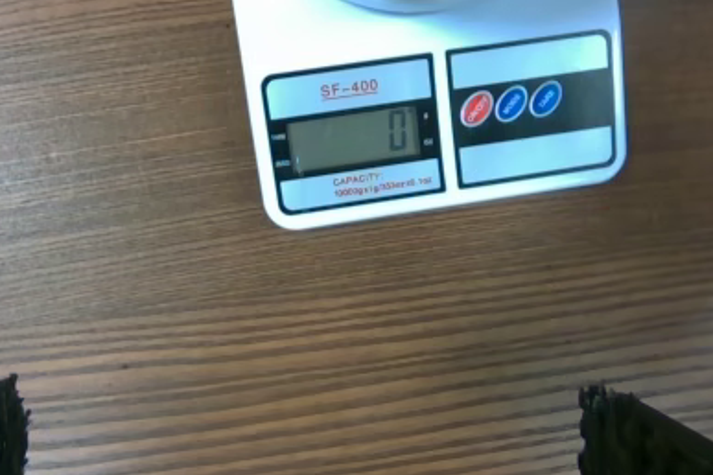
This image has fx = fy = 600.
In gripper coordinates, how is the scale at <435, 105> offset from the fingertips in inches?
Answer:
right: 1.9; up: 0.1; forward: 6.3
how far forward must the claw go to be level with the button at <546, 98>
(in inches)
Answer:
6.5
Does reaching the button at <546, 98> mean moving the hand left or right?
Answer:
right
